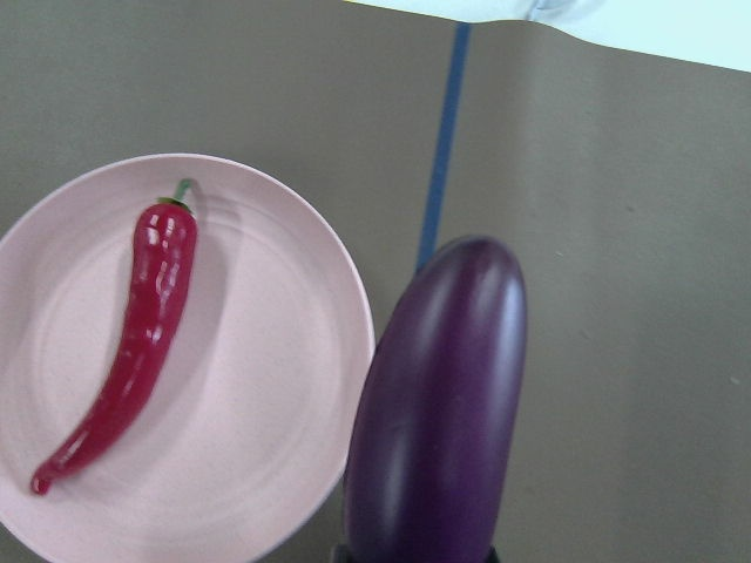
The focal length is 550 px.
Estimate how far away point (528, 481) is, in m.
0.301
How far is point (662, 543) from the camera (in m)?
0.292
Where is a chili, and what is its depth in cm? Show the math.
Location: (146, 316)
Opposite edges: (75, 474), (195, 182)
Size in pixels = √((195 − 75)² + (474 − 182)²) = 316 px
Actual size ≈ 17.6 cm
Depth = focal length × actual size / size in pixels = 550 × 17.6 / 316 = 30.6 cm
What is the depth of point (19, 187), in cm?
35.1
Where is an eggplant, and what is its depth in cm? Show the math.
Location: (439, 411)
Opposite edges: (363, 393), (515, 413)
Size in pixels = √((515 − 363)² + (413 − 393)²) = 153 px
Actual size ≈ 3.7 cm
Depth = focal length × actual size / size in pixels = 550 × 3.7 / 153 = 13.3 cm
